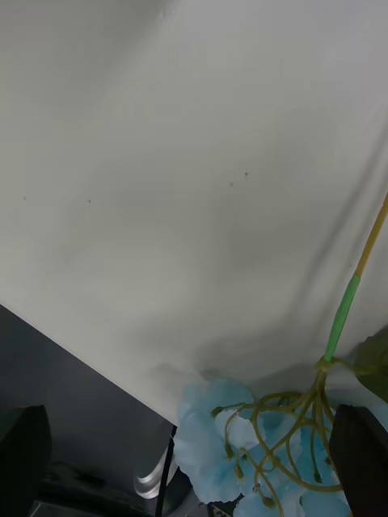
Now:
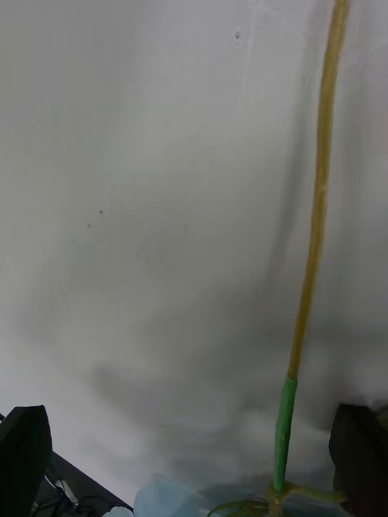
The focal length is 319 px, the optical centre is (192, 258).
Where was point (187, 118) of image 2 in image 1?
[337, 116]
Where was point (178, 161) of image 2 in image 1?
[321, 144]
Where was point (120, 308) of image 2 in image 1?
[237, 249]
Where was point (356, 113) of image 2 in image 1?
out of view
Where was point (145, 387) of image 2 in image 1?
[235, 313]
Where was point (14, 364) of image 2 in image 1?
[110, 302]
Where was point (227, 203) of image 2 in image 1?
[348, 173]
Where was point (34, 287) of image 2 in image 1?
[161, 233]
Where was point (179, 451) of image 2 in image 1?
[246, 367]
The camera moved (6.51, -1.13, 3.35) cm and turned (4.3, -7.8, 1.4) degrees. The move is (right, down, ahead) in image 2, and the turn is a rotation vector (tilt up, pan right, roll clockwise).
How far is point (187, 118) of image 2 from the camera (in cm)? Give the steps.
Same point in image 1: (337, 116)
Lens distortion: small
With the camera's turn undone = (337, 116) rotated by (-4.3, 7.8, -1.4) degrees = (384, 130)
Disparity in x = 384 - 187 = 197 px
Pixels from centre = 384 - 192 = 192 px
Depth = (focal length × move right - pixels from centre × move ahead) / disparity = (319 × 6.51 - 192 × 3.35) / 197 = (2076.69 - 643.2) / 197 = 1433.49 / 197 = 7.3 cm
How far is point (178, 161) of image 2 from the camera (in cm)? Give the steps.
Same point in image 1: (321, 144)
Lens distortion: small
With the camera's turn undone = (321, 144) rotated by (-4.3, 7.8, -1.4) degrees = (368, 160)
Disparity in x = 368 - 178 = 190 px
Pixels from centre = 368 - 192 = 176 px
Depth = (focal length × move right - pixels from centre × move ahead) / disparity = (319 × 6.51 - 176 × 3.35) / 190 = (2076.69 - 589.6) / 190 = 1487.09 / 190 = 7.8 cm
